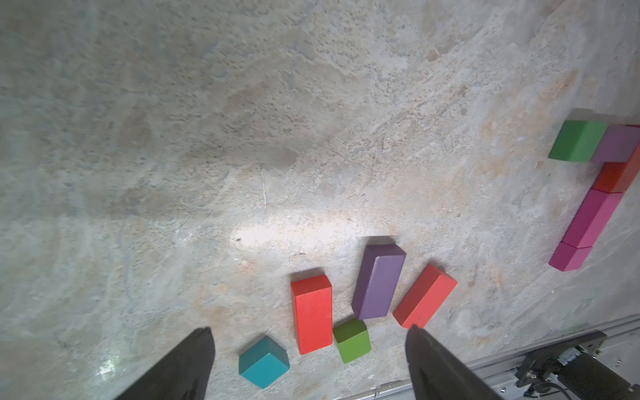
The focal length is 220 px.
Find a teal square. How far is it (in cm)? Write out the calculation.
Location: (263, 362)
Edge pixels: (250, 347), (276, 379)
Span in pixels = sqrt((276 - 250)^2 + (379 - 347)^2) = 41 px
Actual span: about 3.4 cm
Distance from the camera = focal length * actual span / span in pixels = 220 * 3.4 / 41 = 18.2 cm
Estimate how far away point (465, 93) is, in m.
0.15
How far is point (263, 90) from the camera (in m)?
0.12
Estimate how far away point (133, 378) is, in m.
0.16
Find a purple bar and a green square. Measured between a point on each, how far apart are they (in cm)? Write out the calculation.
Purple bar: at (378, 281), depth: about 17.4 cm
Green square: at (352, 341), depth: about 19.4 cm
Difference in the image plane: about 5.7 cm
Depth difference = 19.4 - 17.4 = 2.0 cm
Straight-line distance = sqrt(difference in the image plane^2 + depth difference^2) = sqrt(5.7^2 + 2.0^2) = 6.0 cm
